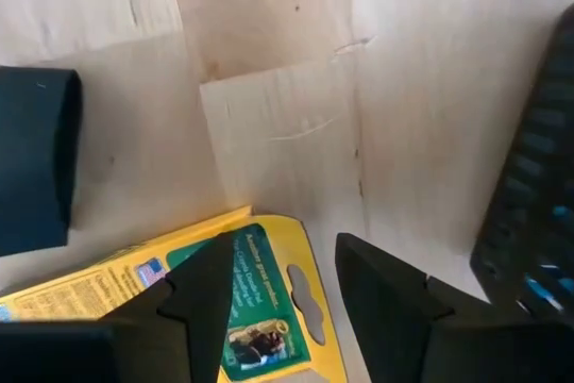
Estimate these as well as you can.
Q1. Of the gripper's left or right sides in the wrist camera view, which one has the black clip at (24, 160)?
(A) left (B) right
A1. (A)

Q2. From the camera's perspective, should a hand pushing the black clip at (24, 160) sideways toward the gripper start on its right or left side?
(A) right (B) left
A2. (B)

